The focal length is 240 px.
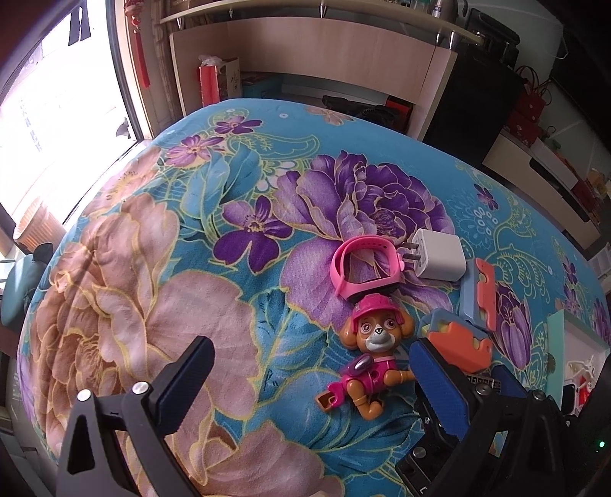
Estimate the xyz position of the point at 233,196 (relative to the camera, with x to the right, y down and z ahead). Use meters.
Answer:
(-0.072, -0.069, 0.207)

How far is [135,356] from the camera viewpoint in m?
0.13

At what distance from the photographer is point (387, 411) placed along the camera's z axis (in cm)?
13.3

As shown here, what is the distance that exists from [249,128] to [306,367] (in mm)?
300

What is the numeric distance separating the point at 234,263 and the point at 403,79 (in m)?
1.35

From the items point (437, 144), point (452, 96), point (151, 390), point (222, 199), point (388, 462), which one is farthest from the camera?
point (437, 144)

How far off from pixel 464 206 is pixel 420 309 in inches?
6.43

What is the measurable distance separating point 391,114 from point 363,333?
3.263 feet

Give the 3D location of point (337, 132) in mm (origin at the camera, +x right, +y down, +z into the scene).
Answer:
(38, -192, 286)

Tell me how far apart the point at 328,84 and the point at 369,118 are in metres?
0.67

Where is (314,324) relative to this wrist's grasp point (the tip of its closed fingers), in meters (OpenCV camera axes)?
(0.003, 0.004, 0.029)

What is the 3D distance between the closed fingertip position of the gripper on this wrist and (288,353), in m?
0.03

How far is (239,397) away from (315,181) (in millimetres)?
206

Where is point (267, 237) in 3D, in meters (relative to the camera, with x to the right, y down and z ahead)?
(-0.035, -0.026, 0.190)

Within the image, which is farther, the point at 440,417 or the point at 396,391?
the point at 396,391

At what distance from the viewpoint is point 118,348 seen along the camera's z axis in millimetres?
128

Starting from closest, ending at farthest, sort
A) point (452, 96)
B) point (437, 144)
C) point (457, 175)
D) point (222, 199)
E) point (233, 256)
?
point (233, 256) → point (222, 199) → point (457, 175) → point (452, 96) → point (437, 144)

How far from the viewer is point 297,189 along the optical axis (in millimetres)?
221

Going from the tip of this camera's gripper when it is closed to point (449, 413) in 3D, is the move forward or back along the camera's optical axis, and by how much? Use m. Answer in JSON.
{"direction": "back", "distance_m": 0.067}

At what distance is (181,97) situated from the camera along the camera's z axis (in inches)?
34.23

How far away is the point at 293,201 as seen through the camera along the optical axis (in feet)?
0.70

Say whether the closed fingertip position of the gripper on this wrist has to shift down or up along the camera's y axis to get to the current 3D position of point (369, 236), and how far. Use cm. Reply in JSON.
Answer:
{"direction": "up", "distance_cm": 6.2}

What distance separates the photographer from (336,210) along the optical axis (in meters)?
0.21

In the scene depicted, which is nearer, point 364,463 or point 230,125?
point 364,463

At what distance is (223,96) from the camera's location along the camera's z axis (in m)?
0.92

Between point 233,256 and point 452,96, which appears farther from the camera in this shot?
point 452,96

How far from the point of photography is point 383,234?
21.0cm
